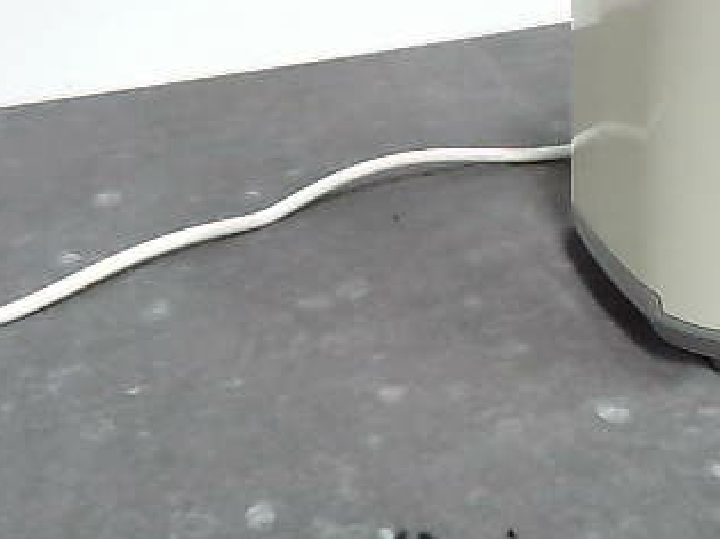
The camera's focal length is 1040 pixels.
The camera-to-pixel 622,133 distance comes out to 36.7 centimetres.
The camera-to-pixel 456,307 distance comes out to 42.4 centimetres.
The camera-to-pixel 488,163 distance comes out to 55.6 centimetres.
